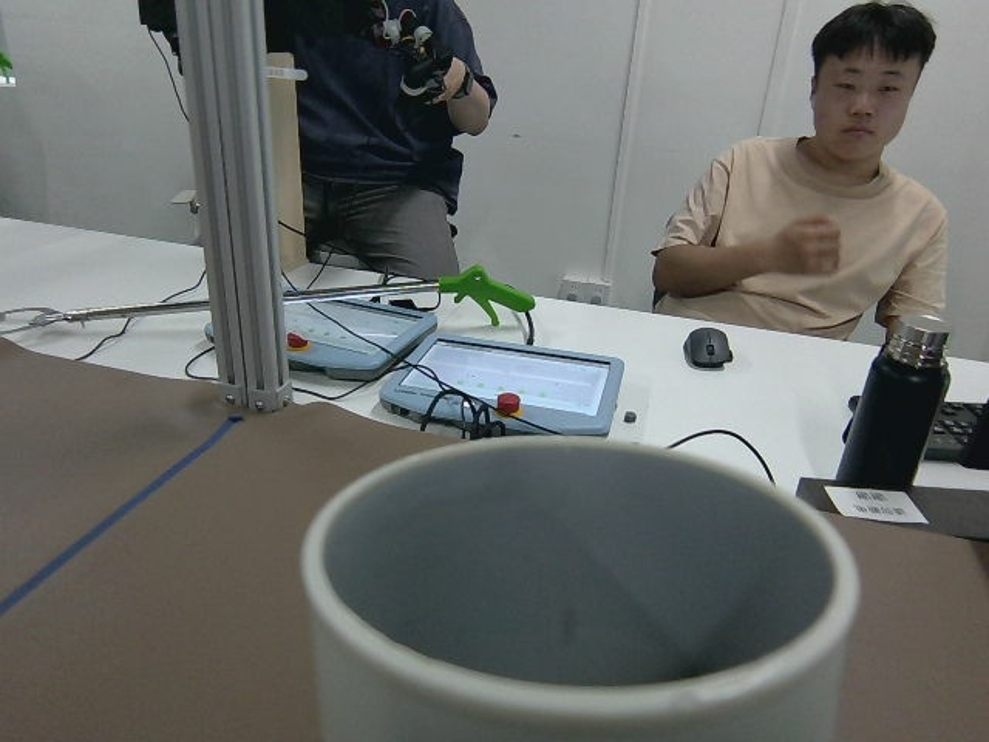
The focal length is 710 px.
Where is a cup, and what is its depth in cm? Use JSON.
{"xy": [523, 588], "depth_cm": 15.3}
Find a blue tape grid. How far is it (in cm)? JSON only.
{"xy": [232, 421], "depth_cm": 68.8}
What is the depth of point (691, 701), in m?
0.09
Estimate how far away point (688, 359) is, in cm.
111.8
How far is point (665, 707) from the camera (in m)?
0.08
